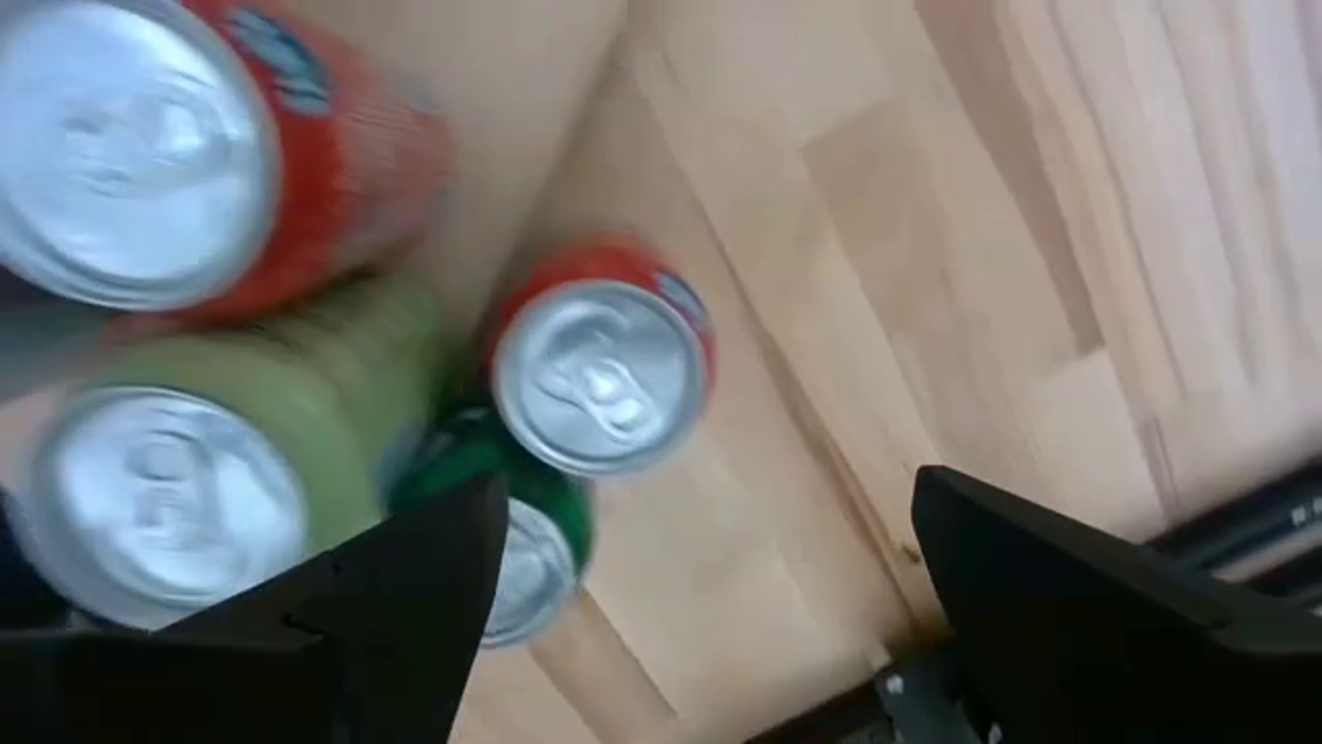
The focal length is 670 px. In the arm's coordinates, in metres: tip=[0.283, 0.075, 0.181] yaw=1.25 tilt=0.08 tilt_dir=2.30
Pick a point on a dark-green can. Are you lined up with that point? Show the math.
Dark-green can: at (525, 563)
Where the gripper would land: (688, 368)
Offset right in the image ~ -0.045 m
Offset up in the image ~ -0.054 m
Image right, in the arm's axes = (cos(yaw), sin(yaw)) = (cos(1.25), sin(1.25)) = (0.315, 0.949)
Image up, in the arm's axes = (-sin(yaw), cos(yaw)) = (-0.949, 0.315)
Move = offset right * image right + offset up * image up = -0.045 * (0.315, 0.949) + (-0.054) * (-0.949, 0.315) = (0.037, -0.060) m
New position = tip + move = (0.283, 0.075) + (0.037, -0.060) = (0.320, 0.015) m
Distance to move = sqrt(0.037**2 + (-0.060)**2) = 0.070 m
Lined up (within 0.02 m)? 0.070 >= 0.02, so no
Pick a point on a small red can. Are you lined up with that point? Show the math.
Small red can: at (600, 373)
Where the gripper would land: (688, 368)
Offset right in the image ~ -0.023 m
Offset up in the image ~ 0.000 m
Image right, in the arm's axes = (cos(yaw), sin(yaw)) = (cos(1.25), sin(1.25)) = (0.315, 0.949)
Image up, in the arm's axes = (-sin(yaw), cos(yaw)) = (-0.949, 0.315)
Move = offset right * image right + offset up * image up = -0.023 * (0.315, 0.949) + 0.000 * (-0.949, 0.315) = (-0.007, -0.022) m
New position = tip + move = (0.283, 0.075) + (-0.007, -0.022) = (0.276, 0.053) m
Distance to move = sqrt((-0.007)**2 + (-0.022)**2) = 0.023 m
Lined up (within 0.02 m)? 0.023 >= 0.02, so no
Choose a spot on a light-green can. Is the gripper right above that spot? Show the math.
Light-green can: at (168, 497)
Where the gripper would land: (688, 368)
Offset right in the image ~ -0.103 m
Offset up in the image ~ -0.010 m
Image right, in the arm's axes = (cos(yaw), sin(yaw)) = (cos(1.25), sin(1.25)) = (0.315, 0.949)
Image up, in the arm's axes = (-sin(yaw), cos(yaw)) = (-0.949, 0.315)
Move = offset right * image right + offset up * image up = -0.103 * (0.315, 0.949) + (-0.010) * (-0.949, 0.315) = (-0.023, -0.101) m
New position = tip + move = (0.283, 0.075) + (-0.023, -0.101) = (0.260, -0.026) m
Distance to move = sqrt((-0.023)**2 + (-0.101)**2) = 0.104 m
Lined up (within 0.02 m)? 0.104 >= 0.02, so no
